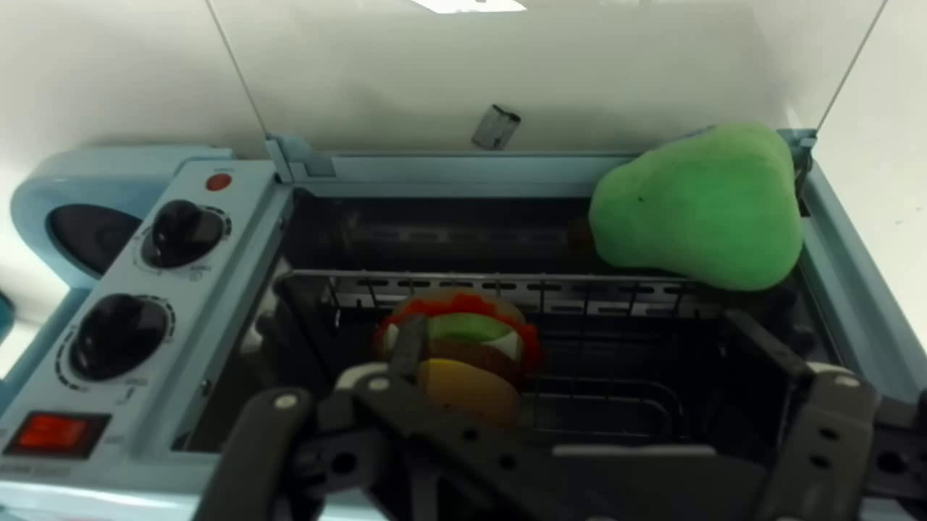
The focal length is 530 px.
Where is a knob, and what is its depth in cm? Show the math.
Pixel: (119, 336)
Edges: (89, 313), (143, 360)
Size in pixels = sqrt((143 - 89)^2 + (360 - 313)^2) = 72 px
Actual size: about 2.8 cm
Distance from the camera = focal length * actual size / size in pixels = 530 * 2.8 / 72 = 20.6 cm
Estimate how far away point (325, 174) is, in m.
0.27
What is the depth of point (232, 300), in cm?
23.1
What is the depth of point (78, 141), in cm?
32.2
